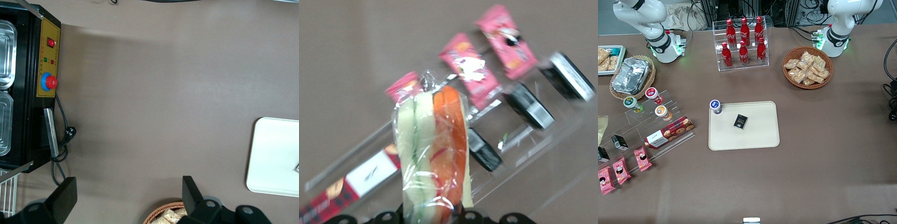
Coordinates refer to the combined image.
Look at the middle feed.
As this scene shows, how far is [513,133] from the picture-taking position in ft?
1.603

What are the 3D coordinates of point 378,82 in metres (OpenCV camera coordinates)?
(-0.142, -0.058, 0.496)

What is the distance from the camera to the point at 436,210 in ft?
0.395

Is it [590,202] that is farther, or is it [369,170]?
[590,202]

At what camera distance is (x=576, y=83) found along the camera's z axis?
1.130ft

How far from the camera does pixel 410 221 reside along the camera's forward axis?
4.71 inches

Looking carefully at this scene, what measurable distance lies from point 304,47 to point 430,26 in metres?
0.261

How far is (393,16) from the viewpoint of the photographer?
0.493 m

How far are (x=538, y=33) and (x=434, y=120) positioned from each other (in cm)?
42.5

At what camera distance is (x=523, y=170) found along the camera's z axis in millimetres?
495

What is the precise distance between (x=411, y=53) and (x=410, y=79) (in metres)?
0.090

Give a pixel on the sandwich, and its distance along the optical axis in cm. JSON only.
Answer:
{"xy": [433, 161], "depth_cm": 13.3}

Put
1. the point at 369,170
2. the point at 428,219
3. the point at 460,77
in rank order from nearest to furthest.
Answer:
the point at 428,219 < the point at 369,170 < the point at 460,77

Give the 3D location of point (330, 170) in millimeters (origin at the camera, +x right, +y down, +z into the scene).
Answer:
(-242, 121, 500)

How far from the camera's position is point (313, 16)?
0.496m

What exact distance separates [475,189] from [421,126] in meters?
0.392

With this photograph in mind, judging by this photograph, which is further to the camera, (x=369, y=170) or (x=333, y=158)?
(x=333, y=158)

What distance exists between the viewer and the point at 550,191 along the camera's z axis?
49.4 centimetres
